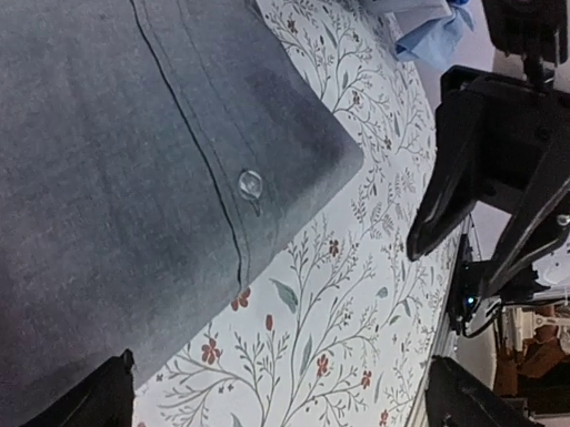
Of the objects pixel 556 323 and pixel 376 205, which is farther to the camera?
pixel 556 323

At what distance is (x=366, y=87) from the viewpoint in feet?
1.270

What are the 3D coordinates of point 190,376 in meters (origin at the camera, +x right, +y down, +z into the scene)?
(-0.045, 0.080, 0.169)

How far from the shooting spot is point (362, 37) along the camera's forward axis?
1.340 ft

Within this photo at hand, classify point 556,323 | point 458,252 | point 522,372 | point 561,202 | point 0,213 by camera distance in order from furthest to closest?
point 522,372 > point 556,323 > point 458,252 > point 561,202 > point 0,213

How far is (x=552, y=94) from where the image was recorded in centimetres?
13.4

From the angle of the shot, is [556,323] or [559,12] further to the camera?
[556,323]

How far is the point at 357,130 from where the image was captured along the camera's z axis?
34.9cm

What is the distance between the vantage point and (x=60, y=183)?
10.4 cm

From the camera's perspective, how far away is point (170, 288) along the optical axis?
0.428ft

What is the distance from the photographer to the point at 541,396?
3371 millimetres

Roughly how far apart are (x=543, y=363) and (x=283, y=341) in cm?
491.9

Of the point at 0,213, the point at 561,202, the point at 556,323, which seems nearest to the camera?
the point at 0,213

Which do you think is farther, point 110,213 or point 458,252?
point 458,252

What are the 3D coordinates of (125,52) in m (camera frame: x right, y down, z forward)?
(-0.059, -0.059, 0.122)

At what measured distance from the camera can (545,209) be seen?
0.119m

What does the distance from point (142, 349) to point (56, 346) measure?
3.2 centimetres

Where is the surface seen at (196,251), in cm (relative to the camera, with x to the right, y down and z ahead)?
(-3.3, 1.4, 13.8)

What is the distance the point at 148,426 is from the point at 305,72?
0.873 ft

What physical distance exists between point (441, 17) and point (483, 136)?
0.330 meters

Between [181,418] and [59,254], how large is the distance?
0.344ft

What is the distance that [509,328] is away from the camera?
4.045 ft

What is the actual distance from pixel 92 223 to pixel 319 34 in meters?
0.285
